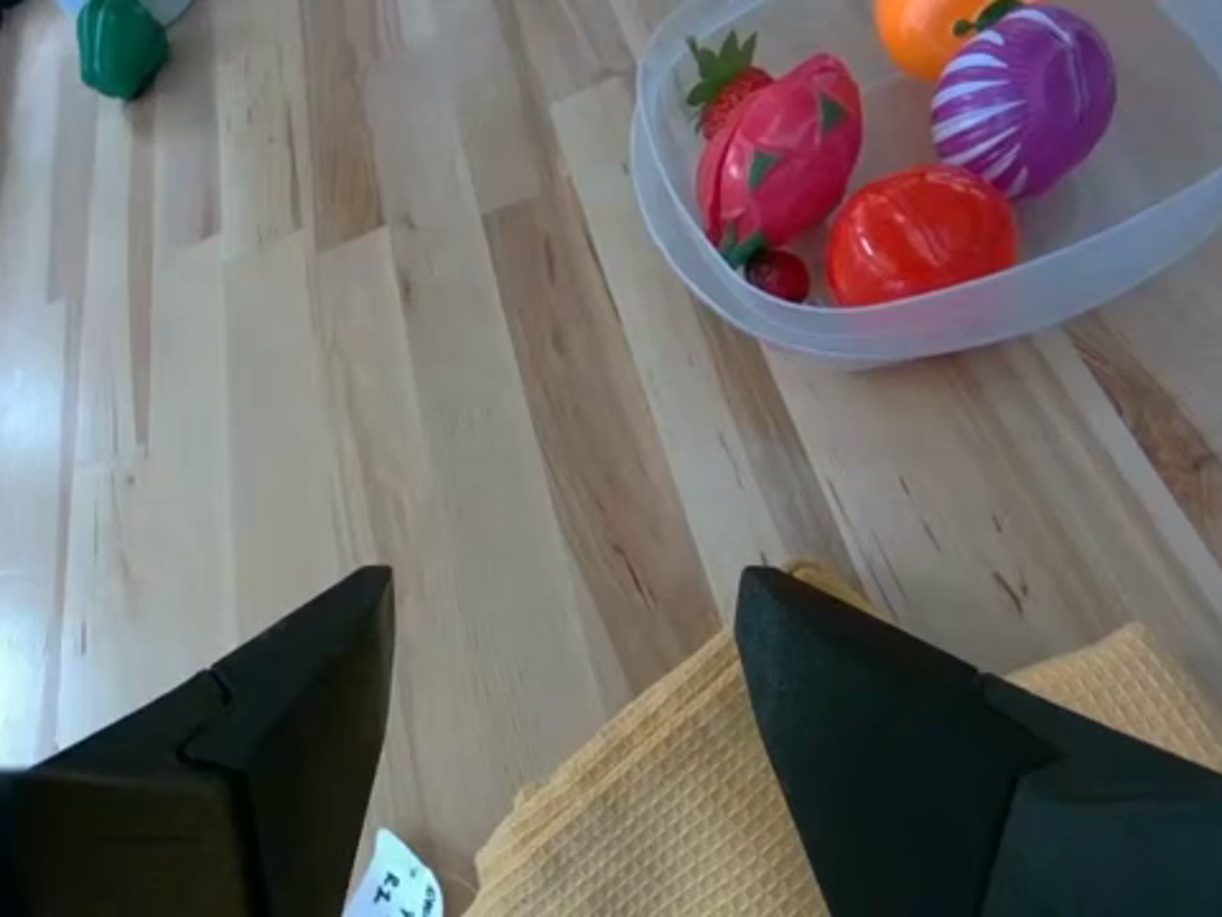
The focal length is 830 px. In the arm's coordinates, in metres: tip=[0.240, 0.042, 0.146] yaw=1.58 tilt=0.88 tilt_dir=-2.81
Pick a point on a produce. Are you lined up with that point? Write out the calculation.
Produce: at (1024, 98)
Where the gripper would land if it went straight down: (717, 743)
Offset right in the image ≈ 0.114 m
Offset up in the image ≈ 0.177 m
Image right, in the arm's axes = (cos(yaw), sin(yaw)) = (cos(1.58), sin(1.58)) = (-0.009, 1.000)
Image up, in the arm's axes = (-sin(yaw), cos(yaw)) = (-1.000, -0.009)
Move = offset right × image right + offset up × image up = 0.114 × (-0.009, 1.000) + 0.177 × (-1.000, -0.009) = (-0.178, 0.112) m
Target = tip + move = (0.240, 0.042) + (-0.178, 0.112) = (0.062, 0.154) m
Length of the move = √((-0.178)² + 0.112²) = 0.210 m
Lined up (within 0.02 m)? 0.210 ≥ 0.02, so no
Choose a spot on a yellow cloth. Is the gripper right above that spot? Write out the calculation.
Yellow cloth: at (650, 831)
Where the gripper would land if it went straight down: (717, 743)
Offset right in the image ≈ -0.020 m
Offset up in the image ≈ -0.020 m
Image right, in the arm's axes = (cos(yaw), sin(yaw)) = (cos(1.58), sin(1.58)) = (-0.009, 1.000)
Image up, in the arm's axes = (-sin(yaw), cos(yaw)) = (-1.000, -0.009)
Move = offset right × image right + offset up × image up = -0.020 × (-0.009, 1.000) + (-0.020) × (-1.000, -0.009) = (0.020, -0.020) m
Target = tip + move = (0.240, 0.042) + (0.020, -0.020) = (0.260, 0.022) m
Length of the move = √(0.020² + (-0.020)²) = 0.028 m
Lined up (within 0.02 m)? 0.028 ≥ 0.02, so no
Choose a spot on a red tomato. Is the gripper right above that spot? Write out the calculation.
Red tomato: at (922, 233)
Where the gripper would land if it went straight down: (717, 743)
Offset right in the image ≈ 0.079 m
Offset up in the image ≈ 0.145 m
Image right, in the arm's axes = (cos(yaw), sin(yaw)) = (cos(1.58), sin(1.58)) = (-0.009, 1.000)
Image up, in the arm's axes = (-sin(yaw), cos(yaw)) = (-1.000, -0.009)
Move = offset right × image right + offset up × image up = 0.079 × (-0.009, 1.000) + 0.145 × (-1.000, -0.009) = (-0.146, 0.078) m
Target = tip + move = (0.240, 0.042) + (-0.146, 0.078) = (0.094, 0.120) m
Length of the move = √((-0.146)² + 0.078²) = 0.166 m
Lined up (within 0.02 m)? 0.166 ≥ 0.02, so no
